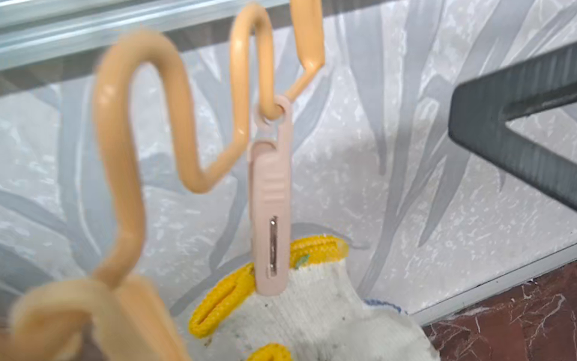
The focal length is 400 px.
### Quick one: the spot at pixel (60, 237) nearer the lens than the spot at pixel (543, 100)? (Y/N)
N

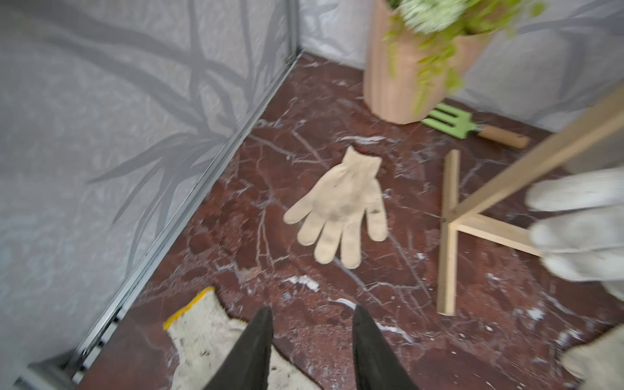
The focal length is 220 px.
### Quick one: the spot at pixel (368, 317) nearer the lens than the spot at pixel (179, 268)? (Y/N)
Y

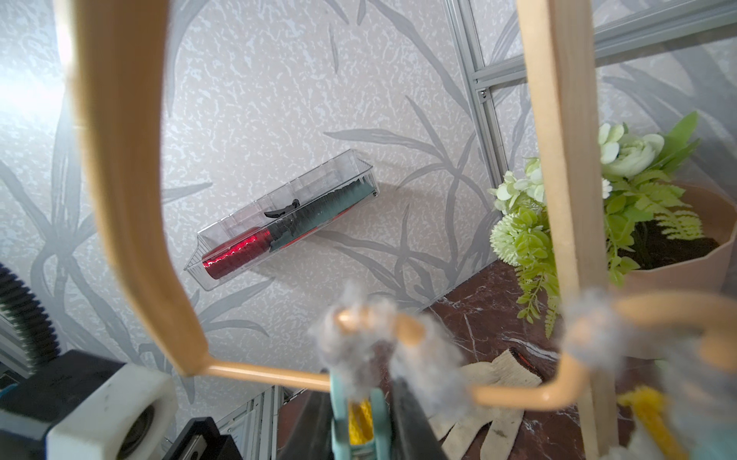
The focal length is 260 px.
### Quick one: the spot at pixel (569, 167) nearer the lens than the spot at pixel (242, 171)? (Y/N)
Y

